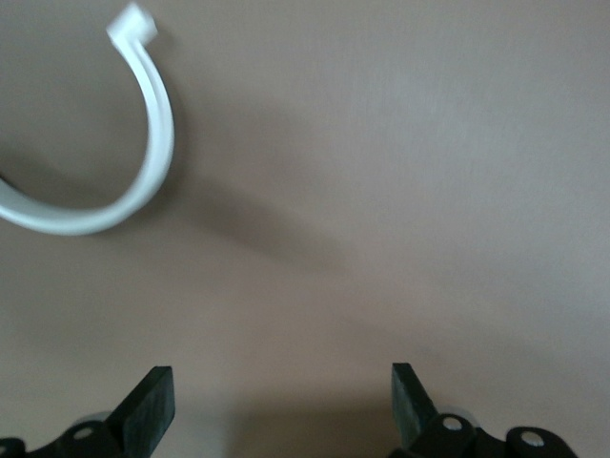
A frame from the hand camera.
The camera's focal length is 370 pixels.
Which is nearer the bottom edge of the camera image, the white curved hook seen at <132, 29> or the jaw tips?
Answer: The jaw tips are closer to the bottom edge than the white curved hook seen at <132, 29>.
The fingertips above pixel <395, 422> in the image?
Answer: Yes.
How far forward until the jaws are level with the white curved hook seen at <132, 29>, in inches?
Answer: Approx. 3.4 in.
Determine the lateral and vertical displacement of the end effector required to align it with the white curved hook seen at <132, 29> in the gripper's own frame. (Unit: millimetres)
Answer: Move 102 mm left and 186 mm up.
